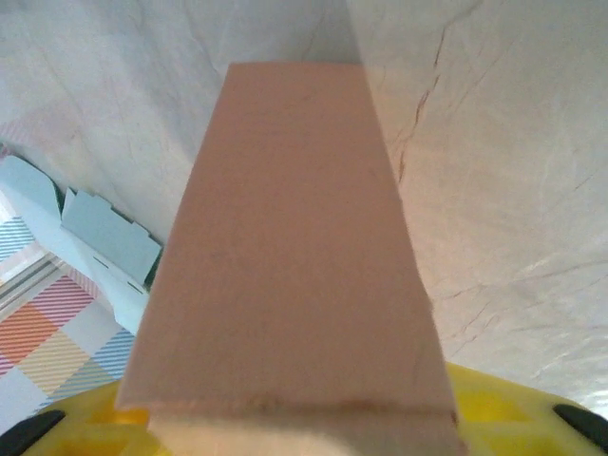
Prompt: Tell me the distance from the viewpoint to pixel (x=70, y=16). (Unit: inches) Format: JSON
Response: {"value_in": 7.2}

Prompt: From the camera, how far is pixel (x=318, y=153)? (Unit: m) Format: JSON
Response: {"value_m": 0.086}

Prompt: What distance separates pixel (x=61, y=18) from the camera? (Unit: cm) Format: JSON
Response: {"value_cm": 18.8}

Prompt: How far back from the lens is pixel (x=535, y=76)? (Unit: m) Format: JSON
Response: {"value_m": 0.090}

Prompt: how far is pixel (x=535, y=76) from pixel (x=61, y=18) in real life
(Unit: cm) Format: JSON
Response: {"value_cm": 21.6}

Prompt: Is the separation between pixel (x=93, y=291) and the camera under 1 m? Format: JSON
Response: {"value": true}

